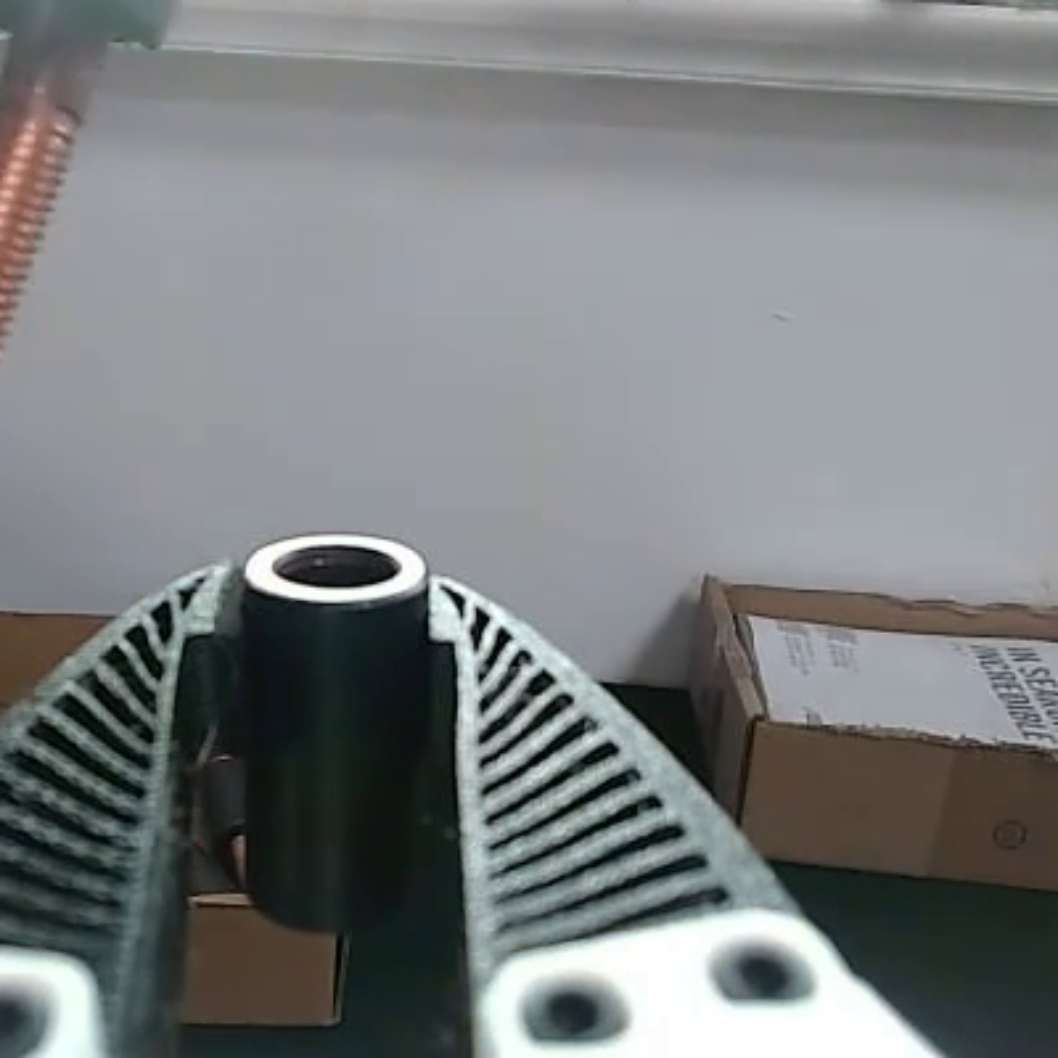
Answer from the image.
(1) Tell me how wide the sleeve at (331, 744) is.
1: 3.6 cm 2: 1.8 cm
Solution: 2: 1.8 cm
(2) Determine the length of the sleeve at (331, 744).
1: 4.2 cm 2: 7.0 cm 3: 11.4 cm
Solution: 1: 4.2 cm
